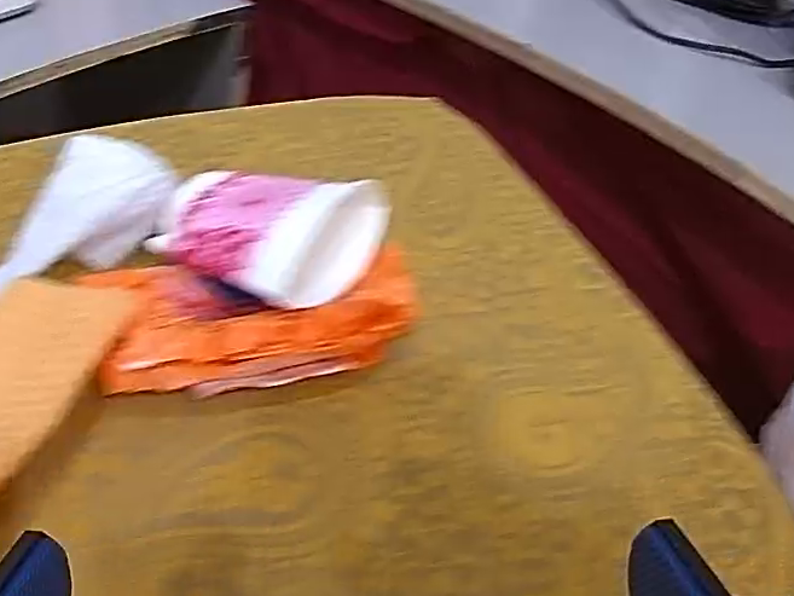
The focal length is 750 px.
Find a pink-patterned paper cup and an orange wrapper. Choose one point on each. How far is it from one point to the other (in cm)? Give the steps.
Pink-patterned paper cup: at (282, 237), depth ≈ 30.7 cm
Orange wrapper: at (270, 334), depth ≈ 30.9 cm
Offset in the image plane ≈ 4.0 cm
Depth offset = 30.9 - 30.7 = 0.2 cm
Straight-line distance = √(offset in the image plane² + depth offset²) = √(4.0² + 0.2²) = 4.0 cm
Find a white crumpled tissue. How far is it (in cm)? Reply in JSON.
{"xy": [88, 213], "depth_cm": 32.4}
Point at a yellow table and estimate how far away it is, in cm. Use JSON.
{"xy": [342, 503], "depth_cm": 27.6}
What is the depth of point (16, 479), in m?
0.262
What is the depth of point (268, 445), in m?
0.290
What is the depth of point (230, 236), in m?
0.316
